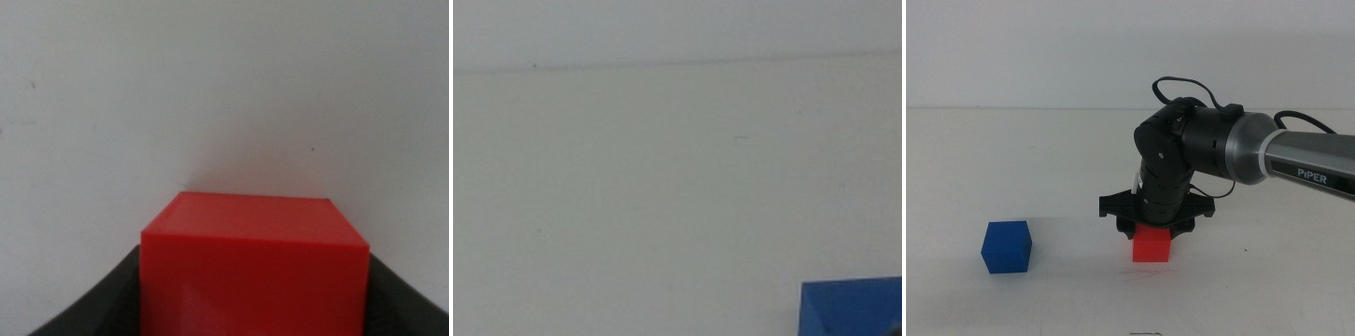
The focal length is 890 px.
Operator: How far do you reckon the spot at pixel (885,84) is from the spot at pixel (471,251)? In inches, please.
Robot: Close to 12.1in.
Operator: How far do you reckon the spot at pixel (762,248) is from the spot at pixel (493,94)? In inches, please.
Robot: Close to 10.0in.
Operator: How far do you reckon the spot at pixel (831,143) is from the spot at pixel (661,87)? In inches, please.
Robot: Close to 5.2in.
